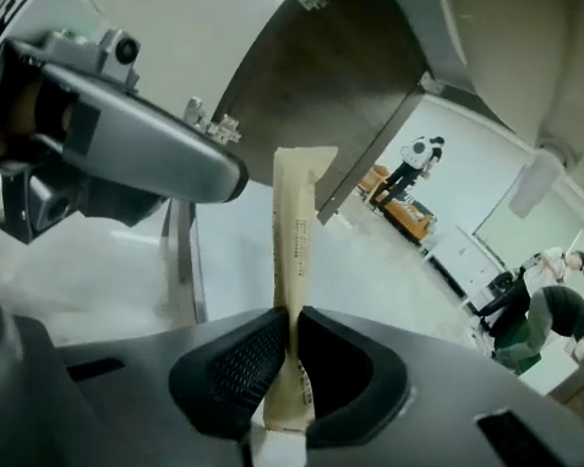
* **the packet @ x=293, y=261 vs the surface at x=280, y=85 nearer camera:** The packet @ x=293, y=261
